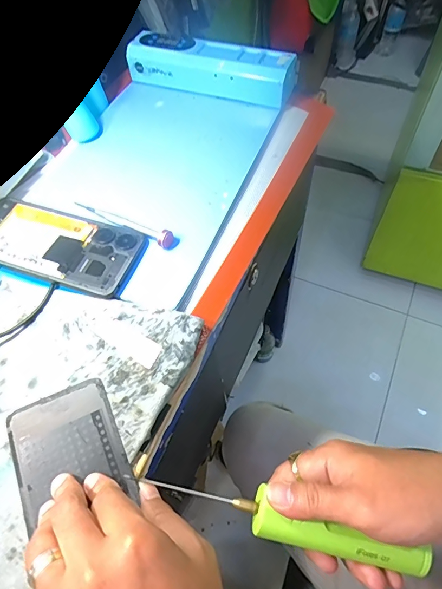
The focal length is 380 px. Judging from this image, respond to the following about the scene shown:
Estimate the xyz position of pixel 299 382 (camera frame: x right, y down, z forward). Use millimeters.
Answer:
(232, 259, 1129)

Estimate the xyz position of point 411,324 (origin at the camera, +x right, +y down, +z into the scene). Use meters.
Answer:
(0.605, 0.096, 1.217)

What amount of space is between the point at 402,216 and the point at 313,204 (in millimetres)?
396

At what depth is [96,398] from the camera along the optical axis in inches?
11.86

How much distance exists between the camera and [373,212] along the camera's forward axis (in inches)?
56.70

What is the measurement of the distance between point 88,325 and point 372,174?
1.468 m

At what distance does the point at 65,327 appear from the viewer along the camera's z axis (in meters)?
0.338

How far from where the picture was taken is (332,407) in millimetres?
1109

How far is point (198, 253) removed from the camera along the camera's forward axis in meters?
0.363

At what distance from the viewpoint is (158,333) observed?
320mm

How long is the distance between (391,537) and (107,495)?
0.177 meters

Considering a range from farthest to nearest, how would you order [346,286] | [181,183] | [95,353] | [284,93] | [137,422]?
[346,286], [284,93], [181,183], [95,353], [137,422]

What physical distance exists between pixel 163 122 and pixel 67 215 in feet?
0.588

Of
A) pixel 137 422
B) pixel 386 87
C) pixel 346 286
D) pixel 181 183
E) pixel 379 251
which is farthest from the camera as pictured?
pixel 386 87

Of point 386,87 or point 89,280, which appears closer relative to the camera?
point 89,280

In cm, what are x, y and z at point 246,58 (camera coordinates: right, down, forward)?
(3.0, -28.0, 45.4)

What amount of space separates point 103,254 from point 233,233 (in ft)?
0.415

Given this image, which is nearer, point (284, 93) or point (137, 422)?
point (137, 422)

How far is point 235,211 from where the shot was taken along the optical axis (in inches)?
15.48

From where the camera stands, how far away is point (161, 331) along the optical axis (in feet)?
1.052

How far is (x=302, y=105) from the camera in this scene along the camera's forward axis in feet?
1.575

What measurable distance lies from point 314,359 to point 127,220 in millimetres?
902

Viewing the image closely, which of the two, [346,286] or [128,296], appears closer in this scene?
[128,296]
